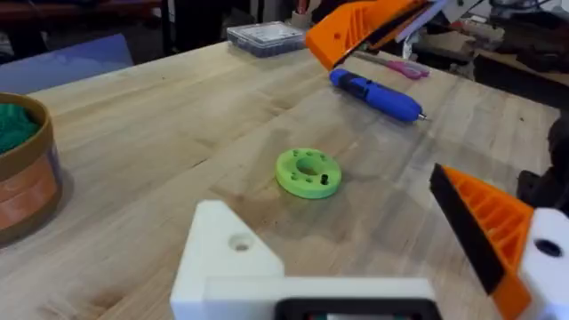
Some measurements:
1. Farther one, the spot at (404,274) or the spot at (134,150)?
Probably the spot at (134,150).
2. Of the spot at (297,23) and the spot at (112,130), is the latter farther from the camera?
No
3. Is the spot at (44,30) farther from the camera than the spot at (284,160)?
Yes
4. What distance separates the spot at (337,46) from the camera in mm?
Roughly 295 millimetres.
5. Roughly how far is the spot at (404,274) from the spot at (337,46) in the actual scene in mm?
About 242 millimetres, straight-line.
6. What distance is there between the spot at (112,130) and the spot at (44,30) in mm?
Somewhere around 1116 millimetres.
